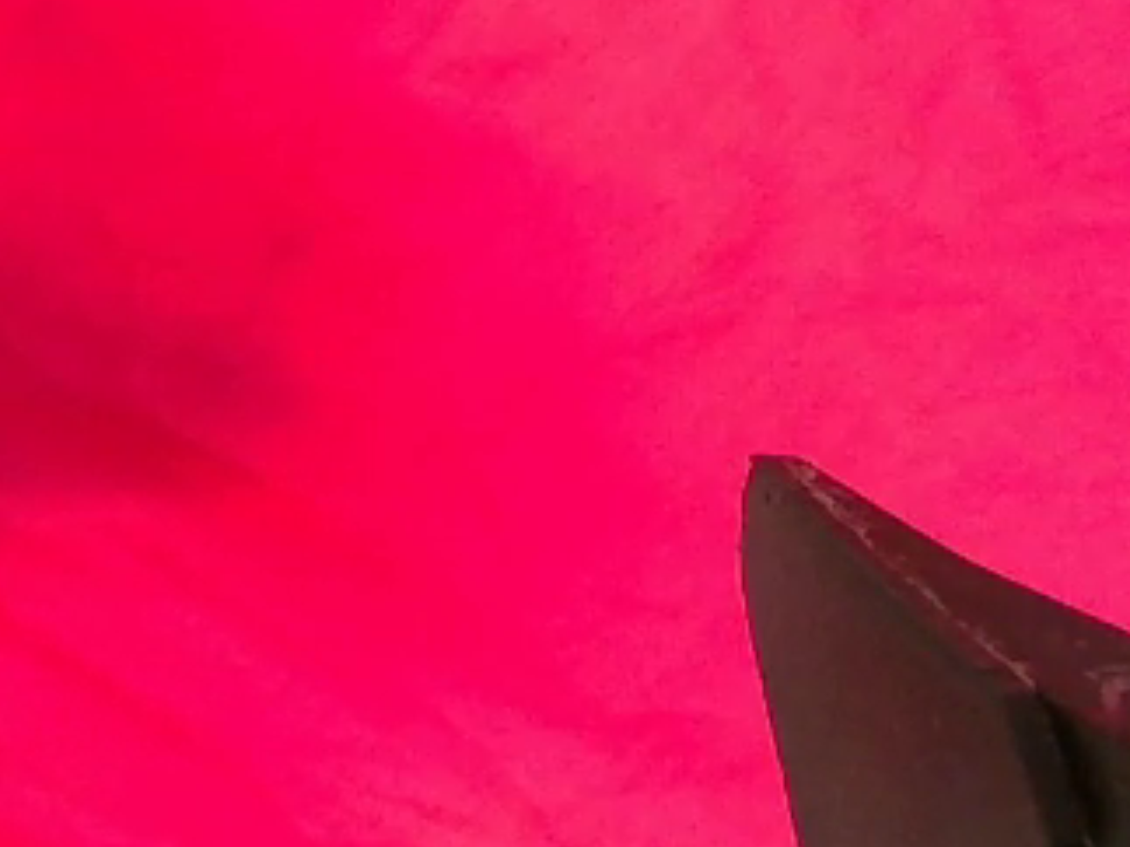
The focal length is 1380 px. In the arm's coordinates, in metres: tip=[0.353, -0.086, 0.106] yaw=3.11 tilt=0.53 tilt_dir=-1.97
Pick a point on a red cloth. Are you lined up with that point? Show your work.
Red cloth: at (376, 26)
Spot straight below the gripper: (260, 213)
Offset right in the image ≈ 0.020 m
Offset up in the image ≈ 0.031 m
Image right, in the arm's axes = (cos(yaw), sin(yaw)) = (cos(3.11), sin(3.11)) = (-1.000, 0.032)
Image up, in the arm's axes = (-sin(yaw), cos(yaw)) = (-0.032, -1.000)
Move = offset right × image right + offset up × image up = 0.020 × (-1.000, 0.032) + 0.031 × (-0.032, -1.000) = (-0.021, -0.030) m
New position = tip + move = (0.353, -0.086) + (-0.021, -0.030) = (0.332, -0.116) m
Distance to move = √((-0.021)² + (-0.030)²) = 0.037 m
Lined up (within 0.02 m)? 0.037 ≥ 0.02, so no
